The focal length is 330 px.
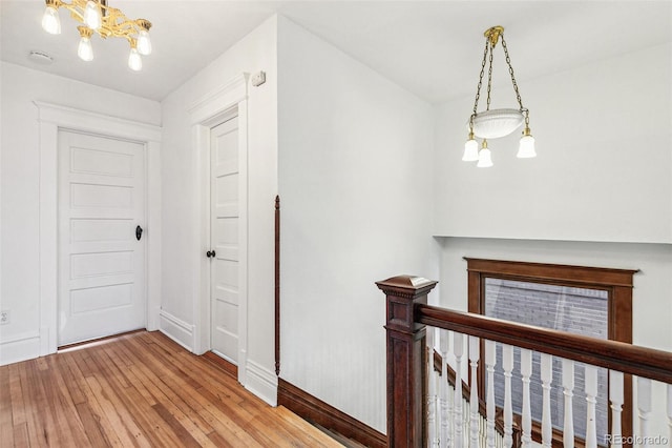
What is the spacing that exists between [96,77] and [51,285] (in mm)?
1968

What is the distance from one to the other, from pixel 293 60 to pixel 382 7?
0.69 meters

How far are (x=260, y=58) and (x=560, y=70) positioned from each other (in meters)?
2.83

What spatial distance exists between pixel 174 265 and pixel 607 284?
4250 mm

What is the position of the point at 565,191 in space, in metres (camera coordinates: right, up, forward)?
(2.23, 0.31, 3.17)

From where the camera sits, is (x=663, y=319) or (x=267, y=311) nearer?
(x=267, y=311)

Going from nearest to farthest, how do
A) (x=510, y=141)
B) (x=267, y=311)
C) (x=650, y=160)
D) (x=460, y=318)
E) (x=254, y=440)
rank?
(x=460, y=318) < (x=254, y=440) < (x=267, y=311) < (x=650, y=160) < (x=510, y=141)

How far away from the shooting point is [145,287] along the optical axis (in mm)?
3613

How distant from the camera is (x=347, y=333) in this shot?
8.99ft

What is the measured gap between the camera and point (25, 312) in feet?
9.27

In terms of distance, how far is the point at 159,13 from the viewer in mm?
2154

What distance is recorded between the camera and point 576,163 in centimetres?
311

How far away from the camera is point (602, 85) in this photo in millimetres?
2967

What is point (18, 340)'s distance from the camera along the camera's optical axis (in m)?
2.77

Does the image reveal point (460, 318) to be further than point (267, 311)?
No

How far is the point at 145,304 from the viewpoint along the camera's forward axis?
361cm

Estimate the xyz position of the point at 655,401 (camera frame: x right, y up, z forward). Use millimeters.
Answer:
(2774, -1535, 2826)

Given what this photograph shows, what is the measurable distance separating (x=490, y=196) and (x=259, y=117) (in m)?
2.68

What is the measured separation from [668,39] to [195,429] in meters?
4.44

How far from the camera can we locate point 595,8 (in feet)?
7.22

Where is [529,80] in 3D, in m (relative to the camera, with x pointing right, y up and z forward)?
(1.98, 1.47, 3.33)

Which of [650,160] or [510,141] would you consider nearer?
[650,160]

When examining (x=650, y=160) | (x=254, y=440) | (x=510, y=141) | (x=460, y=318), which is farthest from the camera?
(x=510, y=141)
